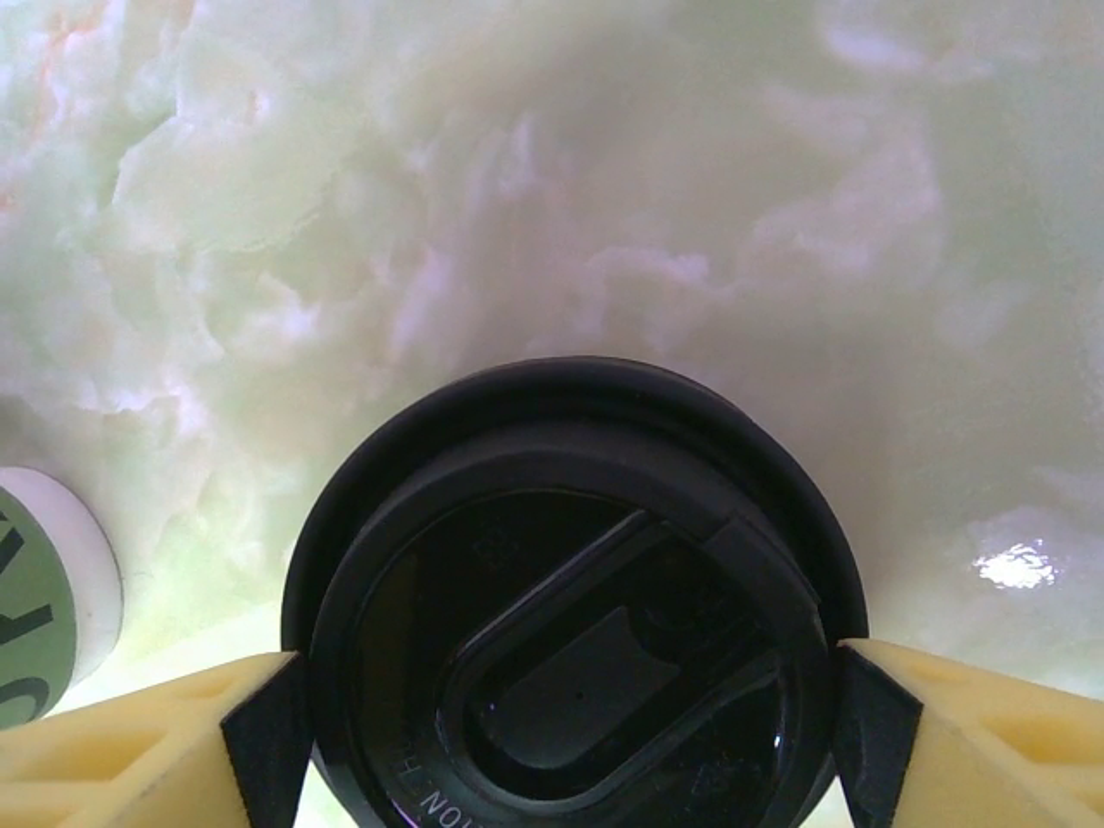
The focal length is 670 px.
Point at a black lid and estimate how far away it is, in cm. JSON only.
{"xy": [573, 590], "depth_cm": 8.7}
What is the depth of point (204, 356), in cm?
15.0
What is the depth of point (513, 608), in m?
0.089
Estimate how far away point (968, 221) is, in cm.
10.8
